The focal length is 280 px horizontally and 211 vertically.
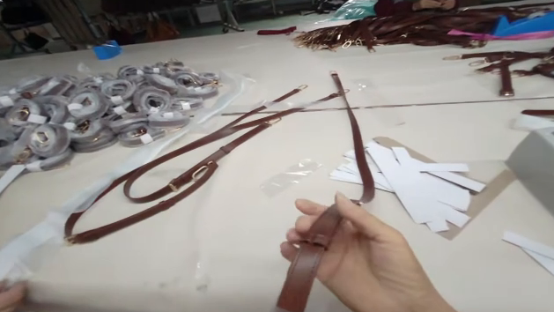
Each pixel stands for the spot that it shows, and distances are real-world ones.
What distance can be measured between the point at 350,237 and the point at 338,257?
26 millimetres

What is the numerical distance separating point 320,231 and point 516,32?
4.232 ft

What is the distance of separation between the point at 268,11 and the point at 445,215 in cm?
621.0

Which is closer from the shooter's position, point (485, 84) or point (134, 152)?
point (134, 152)

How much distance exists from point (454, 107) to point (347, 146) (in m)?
0.30

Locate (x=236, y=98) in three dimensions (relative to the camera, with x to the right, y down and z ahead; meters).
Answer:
(-0.128, -0.238, 0.842)

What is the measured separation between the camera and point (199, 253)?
0.42 metres

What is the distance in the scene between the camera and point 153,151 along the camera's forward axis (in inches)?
25.60

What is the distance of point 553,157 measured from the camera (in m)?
0.41

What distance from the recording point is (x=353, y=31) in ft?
3.85

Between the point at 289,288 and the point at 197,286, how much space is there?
8.87 inches

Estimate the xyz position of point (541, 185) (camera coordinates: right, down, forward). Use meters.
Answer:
(0.365, 0.050, 0.426)

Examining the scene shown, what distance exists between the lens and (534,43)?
89.7cm

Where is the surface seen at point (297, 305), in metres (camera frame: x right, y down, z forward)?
(0.013, 0.131, 0.211)

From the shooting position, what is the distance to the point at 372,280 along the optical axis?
10.03 inches

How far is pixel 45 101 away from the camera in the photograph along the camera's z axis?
0.66 metres

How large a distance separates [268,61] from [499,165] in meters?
0.91

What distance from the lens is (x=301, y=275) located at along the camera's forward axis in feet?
0.73

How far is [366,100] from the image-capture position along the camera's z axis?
742mm
